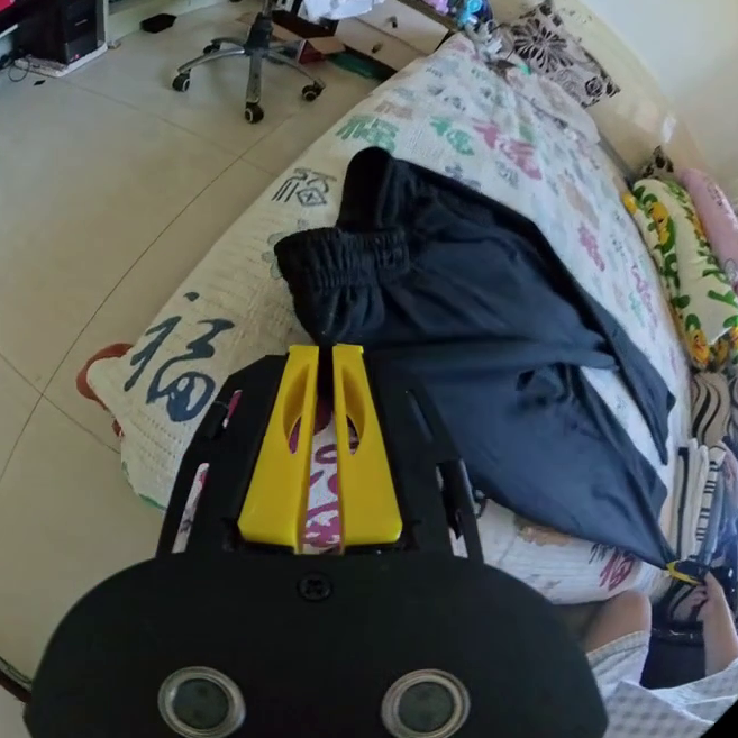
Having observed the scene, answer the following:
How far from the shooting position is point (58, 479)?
19.84 inches

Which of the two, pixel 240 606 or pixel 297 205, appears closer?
pixel 240 606

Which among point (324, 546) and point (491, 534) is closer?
point (324, 546)

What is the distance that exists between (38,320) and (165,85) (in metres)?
1.152

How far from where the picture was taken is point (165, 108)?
804mm

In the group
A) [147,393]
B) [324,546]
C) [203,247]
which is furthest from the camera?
[203,247]

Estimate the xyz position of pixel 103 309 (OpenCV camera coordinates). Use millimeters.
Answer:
(-702, -147, 636)

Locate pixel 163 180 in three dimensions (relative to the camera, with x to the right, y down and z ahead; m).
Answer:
(-0.663, -0.618, 0.769)

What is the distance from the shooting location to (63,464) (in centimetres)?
51.7

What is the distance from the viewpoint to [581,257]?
2.219 feet

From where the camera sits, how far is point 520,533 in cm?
39.1

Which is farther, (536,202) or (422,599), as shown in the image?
(536,202)

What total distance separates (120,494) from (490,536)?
77.8cm

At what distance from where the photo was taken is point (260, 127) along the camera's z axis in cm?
97.1

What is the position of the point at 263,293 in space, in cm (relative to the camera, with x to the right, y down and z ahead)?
(-10.0, -7.2, 28.4)

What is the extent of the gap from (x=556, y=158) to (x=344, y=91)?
1.117 metres

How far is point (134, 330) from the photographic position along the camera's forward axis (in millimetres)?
668

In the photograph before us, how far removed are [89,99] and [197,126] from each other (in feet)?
1.967

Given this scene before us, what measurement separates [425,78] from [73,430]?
134.6cm

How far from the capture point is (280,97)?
1.047m

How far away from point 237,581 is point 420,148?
2.077 feet

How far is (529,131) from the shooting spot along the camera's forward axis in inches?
31.94

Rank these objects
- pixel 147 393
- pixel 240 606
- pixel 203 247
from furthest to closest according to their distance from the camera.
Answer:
pixel 203 247 > pixel 147 393 > pixel 240 606
